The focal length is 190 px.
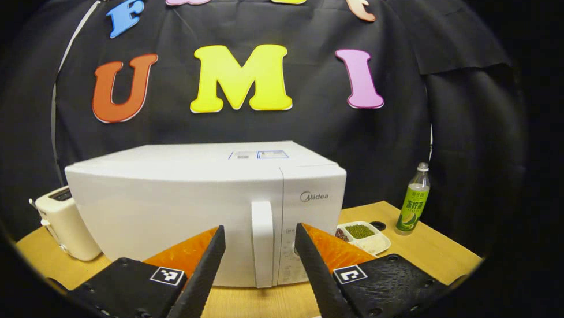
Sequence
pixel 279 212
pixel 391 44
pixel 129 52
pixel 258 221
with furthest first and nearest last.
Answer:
pixel 391 44, pixel 129 52, pixel 279 212, pixel 258 221

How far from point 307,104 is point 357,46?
39.1 centimetres

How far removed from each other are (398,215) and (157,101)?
0.877 metres

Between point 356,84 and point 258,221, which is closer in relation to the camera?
point 258,221

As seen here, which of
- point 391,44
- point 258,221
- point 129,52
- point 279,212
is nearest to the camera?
point 258,221

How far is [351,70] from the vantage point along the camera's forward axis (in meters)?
0.588

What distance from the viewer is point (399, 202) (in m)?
0.730

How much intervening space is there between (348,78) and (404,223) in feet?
1.852

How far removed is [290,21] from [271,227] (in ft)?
2.574

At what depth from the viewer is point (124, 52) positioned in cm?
39.9

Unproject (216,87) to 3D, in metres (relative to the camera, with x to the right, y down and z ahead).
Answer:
(-0.208, -0.262, 0.524)

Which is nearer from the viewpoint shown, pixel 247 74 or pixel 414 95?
pixel 247 74

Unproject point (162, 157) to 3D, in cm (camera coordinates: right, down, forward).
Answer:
(-18.1, 0.0, 23.9)

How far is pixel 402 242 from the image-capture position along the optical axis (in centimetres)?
33.6

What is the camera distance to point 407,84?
633 millimetres

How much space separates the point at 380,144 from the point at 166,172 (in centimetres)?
70.5

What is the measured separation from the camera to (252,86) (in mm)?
550

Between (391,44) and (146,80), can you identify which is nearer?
(146,80)

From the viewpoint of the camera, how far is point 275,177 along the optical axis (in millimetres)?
179

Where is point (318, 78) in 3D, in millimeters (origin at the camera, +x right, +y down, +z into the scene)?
(134, -312, 580)

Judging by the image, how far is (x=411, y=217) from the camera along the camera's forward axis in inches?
13.39

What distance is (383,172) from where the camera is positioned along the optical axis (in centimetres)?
67.4

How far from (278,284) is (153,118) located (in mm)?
617
